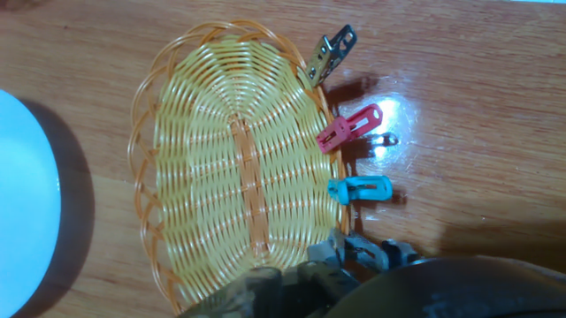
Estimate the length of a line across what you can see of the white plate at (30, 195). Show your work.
True span ≈ 14.5 cm
Edge pixels: (30, 113), (30, 296)
Span in pixels = 296 - 113 = 183 px
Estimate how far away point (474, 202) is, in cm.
25.6
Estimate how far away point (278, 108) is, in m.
0.281
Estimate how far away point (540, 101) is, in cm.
24.9
